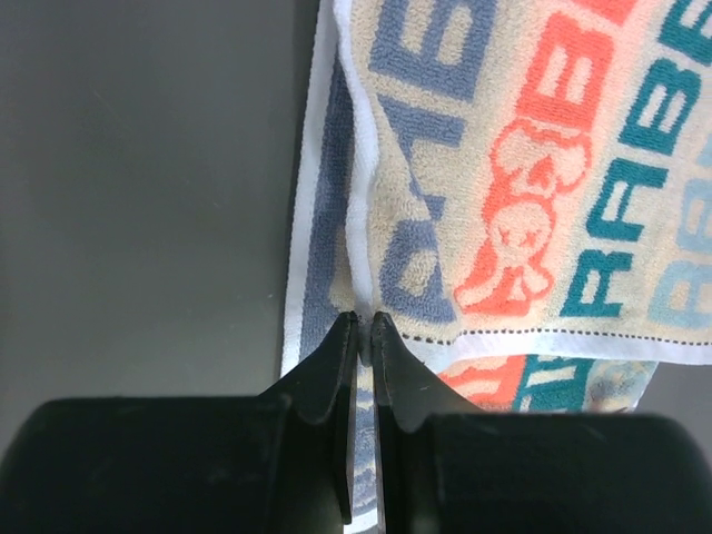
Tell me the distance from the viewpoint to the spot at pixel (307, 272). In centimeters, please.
Depth: 15.3 centimeters.
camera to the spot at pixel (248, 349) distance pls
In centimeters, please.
The camera is 15.8 centimeters from the spot at pixel (248, 349).
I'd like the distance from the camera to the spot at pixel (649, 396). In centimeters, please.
Approximately 30.5 centimeters.
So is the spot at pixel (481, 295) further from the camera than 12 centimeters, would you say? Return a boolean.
true
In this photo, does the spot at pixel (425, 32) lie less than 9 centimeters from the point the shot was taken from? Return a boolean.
false
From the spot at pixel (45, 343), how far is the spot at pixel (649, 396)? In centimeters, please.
Roughly 35.4 centimeters in a straight line.
